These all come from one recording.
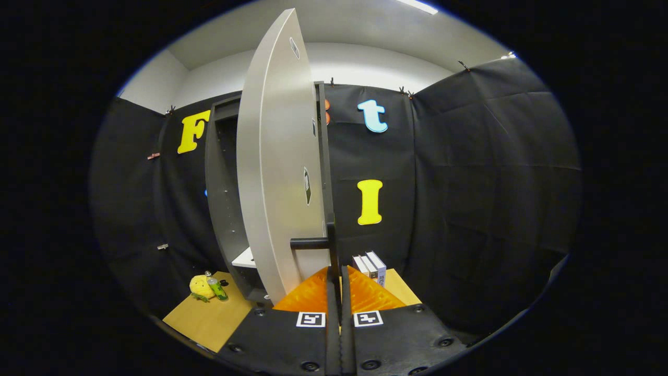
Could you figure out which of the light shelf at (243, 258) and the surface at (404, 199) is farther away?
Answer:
the surface at (404, 199)
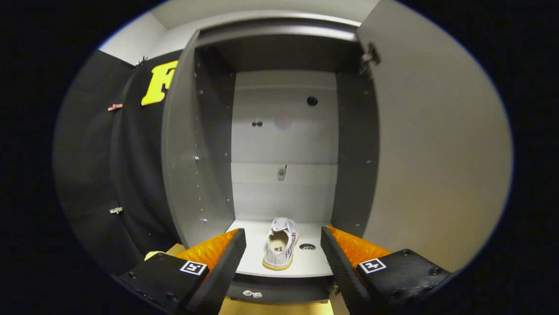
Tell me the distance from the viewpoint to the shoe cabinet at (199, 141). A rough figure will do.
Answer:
30 cm
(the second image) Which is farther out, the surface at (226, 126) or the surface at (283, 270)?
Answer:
the surface at (226, 126)
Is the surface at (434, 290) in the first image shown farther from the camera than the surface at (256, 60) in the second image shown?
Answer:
yes
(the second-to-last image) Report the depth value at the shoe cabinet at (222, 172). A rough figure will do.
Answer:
47 cm
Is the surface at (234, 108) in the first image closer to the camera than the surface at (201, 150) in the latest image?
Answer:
no
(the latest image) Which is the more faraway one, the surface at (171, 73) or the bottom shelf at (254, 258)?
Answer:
the surface at (171, 73)
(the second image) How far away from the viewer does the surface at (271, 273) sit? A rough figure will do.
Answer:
24 cm
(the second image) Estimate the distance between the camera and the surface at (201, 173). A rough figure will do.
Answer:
31 cm
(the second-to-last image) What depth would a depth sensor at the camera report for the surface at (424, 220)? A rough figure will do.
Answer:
106 cm
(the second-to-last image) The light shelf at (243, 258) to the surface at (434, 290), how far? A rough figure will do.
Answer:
122 cm
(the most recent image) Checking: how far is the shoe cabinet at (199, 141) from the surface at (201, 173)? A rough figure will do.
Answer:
8 cm
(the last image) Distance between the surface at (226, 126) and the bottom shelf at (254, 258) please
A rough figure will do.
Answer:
42 cm
